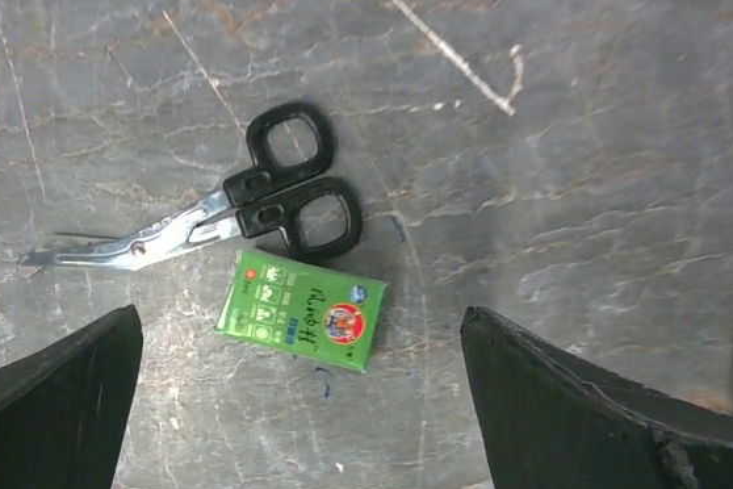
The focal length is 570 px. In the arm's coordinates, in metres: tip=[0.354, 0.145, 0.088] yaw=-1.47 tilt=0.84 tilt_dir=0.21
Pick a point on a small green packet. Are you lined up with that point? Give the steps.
Small green packet: pixel (302, 308)
Going straight down, the gripper lands at: (322, 289)
Error right in the picture ≈ -0.008 m
Error up in the picture ≈ -0.007 m
Picture right, in the arm's axes = (cos(yaw), sin(yaw)) = (cos(-1.47), sin(-1.47)) = (0.101, -0.995)
Picture up, in the arm's axes = (-sin(yaw), cos(yaw)) = (0.995, 0.101)
Move = error right × picture right + error up × picture up = -0.008 × (0.101, -0.995) + (-0.007) × (0.995, 0.101) = (-0.008, 0.007) m
Target = tip + move = (0.354, 0.145) + (-0.008, 0.007) = (0.346, 0.152) m
Distance to move = √((-0.008)² + 0.007²) = 0.011 m
Lined up (within 0.02 m)? 0.011 < 0.02, so yes
